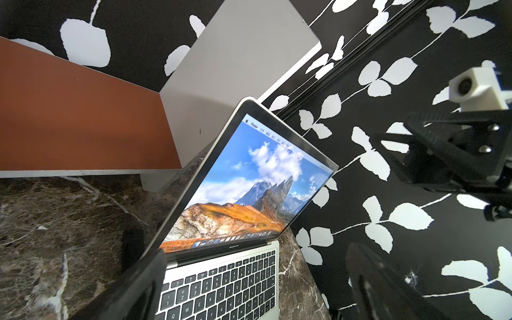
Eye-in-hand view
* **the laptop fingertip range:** 13 cm.
